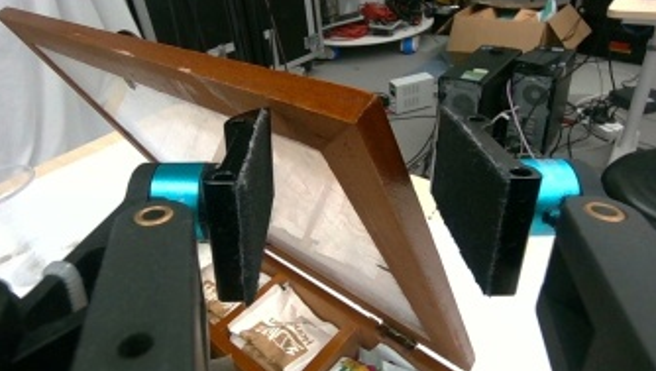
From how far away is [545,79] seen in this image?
148.2 cm

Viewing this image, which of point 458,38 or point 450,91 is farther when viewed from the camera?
point 458,38

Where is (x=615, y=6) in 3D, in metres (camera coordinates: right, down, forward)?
(0.692, -0.430, 1.014)

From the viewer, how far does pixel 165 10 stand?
5.924 ft

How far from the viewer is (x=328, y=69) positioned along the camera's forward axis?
2.74 m

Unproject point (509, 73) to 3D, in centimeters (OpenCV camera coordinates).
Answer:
(67.3, -41.6, 157.5)

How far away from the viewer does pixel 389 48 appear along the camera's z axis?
9.791 feet

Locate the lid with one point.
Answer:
(199, 79)

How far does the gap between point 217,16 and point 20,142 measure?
39.40 inches

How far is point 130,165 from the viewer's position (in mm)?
548

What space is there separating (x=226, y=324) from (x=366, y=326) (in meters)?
0.08

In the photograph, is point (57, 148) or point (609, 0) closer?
point (57, 148)

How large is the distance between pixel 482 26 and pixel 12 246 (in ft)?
7.91

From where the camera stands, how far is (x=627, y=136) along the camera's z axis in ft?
4.80

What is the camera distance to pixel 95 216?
0.46 meters

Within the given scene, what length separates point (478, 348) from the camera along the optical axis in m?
0.29

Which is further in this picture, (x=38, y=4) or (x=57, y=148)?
(x=57, y=148)

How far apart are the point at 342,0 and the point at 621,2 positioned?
7.307 feet
